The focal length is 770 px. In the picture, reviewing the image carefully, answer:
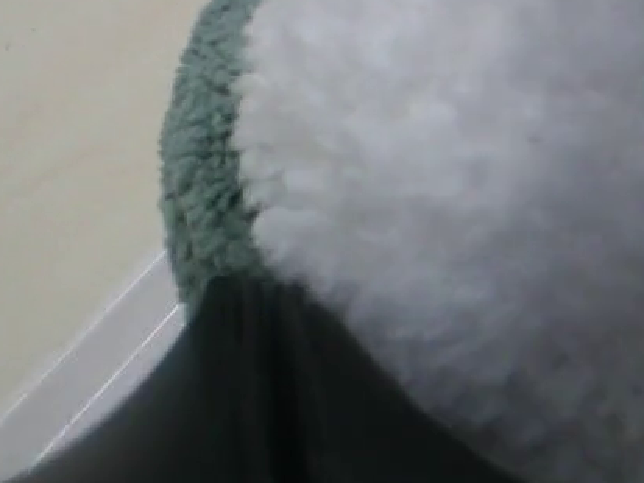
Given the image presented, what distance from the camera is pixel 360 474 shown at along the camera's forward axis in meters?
0.067

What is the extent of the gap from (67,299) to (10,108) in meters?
0.097

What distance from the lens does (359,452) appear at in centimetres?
7.2

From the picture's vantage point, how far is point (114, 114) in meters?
0.301

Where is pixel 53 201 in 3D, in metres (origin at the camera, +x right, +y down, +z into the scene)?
(-0.101, -0.015, 0.283)

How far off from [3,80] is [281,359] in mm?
268

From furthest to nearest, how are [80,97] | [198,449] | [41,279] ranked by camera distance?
[80,97] > [41,279] > [198,449]

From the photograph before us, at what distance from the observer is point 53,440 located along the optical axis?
23.9cm

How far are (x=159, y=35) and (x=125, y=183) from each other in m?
0.076

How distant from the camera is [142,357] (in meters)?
0.249

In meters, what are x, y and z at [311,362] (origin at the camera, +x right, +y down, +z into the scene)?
(-0.001, 0.014, 0.091)

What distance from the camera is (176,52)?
31.3 centimetres

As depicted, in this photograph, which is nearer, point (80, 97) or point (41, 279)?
point (41, 279)

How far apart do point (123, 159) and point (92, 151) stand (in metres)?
0.014

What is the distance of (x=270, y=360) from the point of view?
0.099 m

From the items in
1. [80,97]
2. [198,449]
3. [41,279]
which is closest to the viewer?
[198,449]

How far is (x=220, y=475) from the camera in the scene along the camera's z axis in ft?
0.212

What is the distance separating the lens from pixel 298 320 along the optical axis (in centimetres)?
10.2

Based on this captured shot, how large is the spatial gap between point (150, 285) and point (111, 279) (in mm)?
16

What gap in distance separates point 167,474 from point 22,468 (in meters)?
0.193

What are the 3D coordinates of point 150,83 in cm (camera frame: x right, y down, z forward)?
(-7.0, -6.5, 30.6)

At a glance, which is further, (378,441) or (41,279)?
(41,279)
